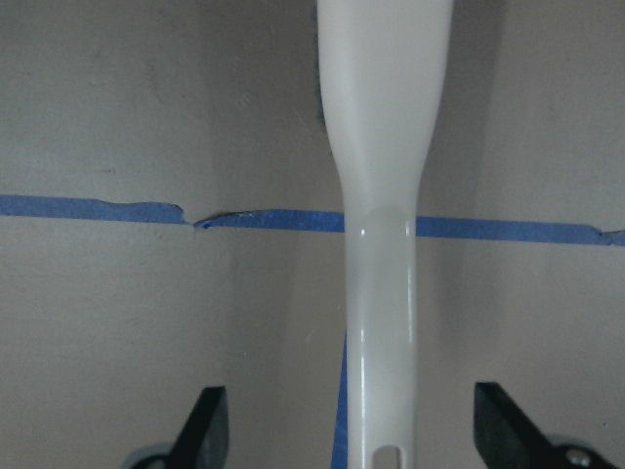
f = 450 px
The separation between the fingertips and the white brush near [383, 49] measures 11.7 cm.
